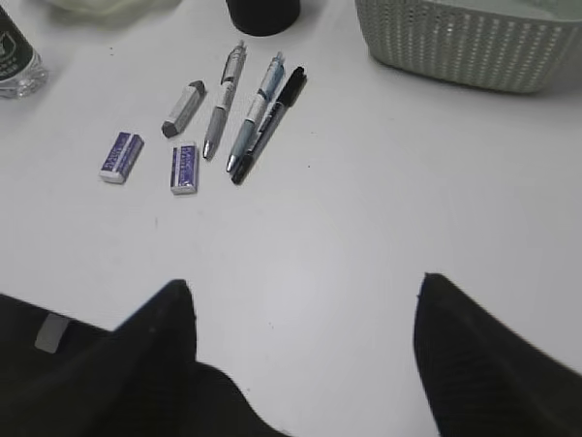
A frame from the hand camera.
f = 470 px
Operator: Taking x as the pixel column, increasing rightward, which object would argmax over x return: the white-and-grey pen located at [235, 62] or the eraser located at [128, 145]?
A) the white-and-grey pen B) the eraser
Robot: A
Operator: To bring the white-and-grey pen located at [235, 62] horizontally closer to the eraser, is moving it rightward in the image the wrong way?
A) yes B) no
Robot: A
Operator: With a dark bar growing down from the image's top, would the eraser stay uncovered longer than the white-and-grey pen located at [235, 62]?
A) no B) yes
Robot: B
